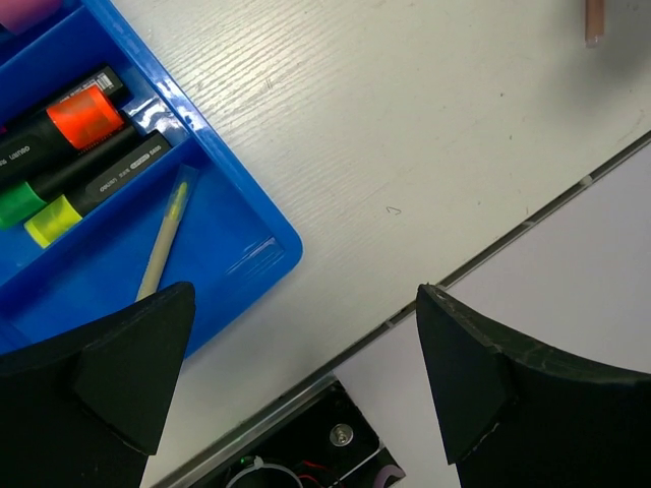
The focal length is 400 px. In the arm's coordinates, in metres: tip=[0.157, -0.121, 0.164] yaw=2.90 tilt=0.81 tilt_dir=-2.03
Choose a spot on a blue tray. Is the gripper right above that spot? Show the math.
Blue tray: at (236, 246)
Where the gripper would land: (280, 265)
Offset right in the image ≈ -0.023 m
Offset up in the image ≈ 0.003 m
Image right, in the arm's axes = (cos(yaw), sin(yaw)) = (cos(2.90), sin(2.90)) = (-0.971, 0.239)
Image up, in the arm's axes = (-sin(yaw), cos(yaw)) = (-0.239, -0.971)
Move = offset right · image right + offset up · image up = -0.023 · (-0.971, 0.239) + 0.003 · (-0.239, -0.971) = (0.022, -0.008) m
Target = tip + move = (0.157, -0.121) + (0.022, -0.008) = (0.179, -0.129) m
Length of the move = √(0.022² + (-0.008)²) = 0.023 m
Lined up (within 0.02 m)? 0.023 ≥ 0.02, so no
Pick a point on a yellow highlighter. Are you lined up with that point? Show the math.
Yellow highlighter: at (186, 178)
Where the gripper would land: (280, 265)
Offset right in the image ≈ -0.056 m
Offset up in the image ≈ 0.051 m
Image right, in the arm's axes = (cos(yaw), sin(yaw)) = (cos(2.90), sin(2.90)) = (-0.971, 0.239)
Image up, in the arm's axes = (-sin(yaw), cos(yaw)) = (-0.239, -0.971)
Move = offset right · image right + offset up · image up = -0.056 · (-0.971, 0.239) + 0.051 · (-0.239, -0.971) = (0.042, -0.063) m
Target = tip + move = (0.157, -0.121) + (0.042, -0.063) = (0.199, -0.184) m
Length of the move = √(0.042² + (-0.063)²) = 0.076 m
Lined up (within 0.02 m)? 0.076 ≥ 0.02, so no
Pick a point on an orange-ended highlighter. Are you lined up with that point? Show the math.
Orange-ended highlighter: at (53, 136)
Where the gripper would land: (280, 265)
Offset right in the image ≈ -0.128 m
Offset up in the image ≈ 0.073 m
Image right, in the arm's axes = (cos(yaw), sin(yaw)) = (cos(2.90), sin(2.90)) = (-0.971, 0.239)
Image up, in the arm's axes = (-sin(yaw), cos(yaw)) = (-0.239, -0.971)
Move = offset right · image right + offset up · image up = -0.128 · (-0.971, 0.239) + 0.073 · (-0.239, -0.971) = (0.107, -0.101) m
Target = tip + move = (0.157, -0.121) + (0.107, -0.101) = (0.264, -0.222) m
Length of the move = √(0.107² + (-0.101)²) = 0.147 m
Lined up (within 0.02 m)? 0.147 ≥ 0.02, so no
